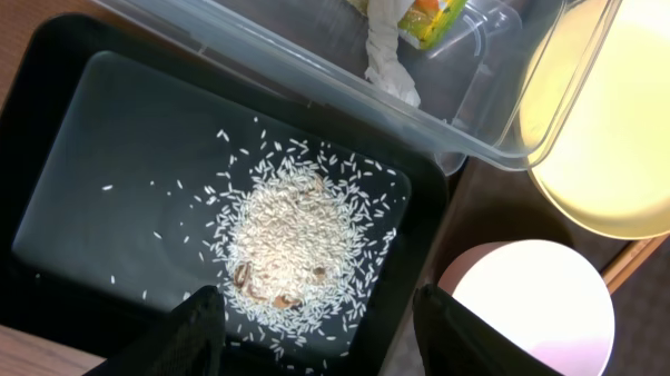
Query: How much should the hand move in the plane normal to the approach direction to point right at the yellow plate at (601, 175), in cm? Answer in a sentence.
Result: Move the gripper 22.8 centimeters right and 5.2 centimeters down.
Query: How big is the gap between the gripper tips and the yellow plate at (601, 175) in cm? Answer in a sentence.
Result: I estimate 30.0 centimeters.
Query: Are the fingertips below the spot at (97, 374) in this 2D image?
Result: No.
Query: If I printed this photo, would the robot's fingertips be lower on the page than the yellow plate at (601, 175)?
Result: Yes.
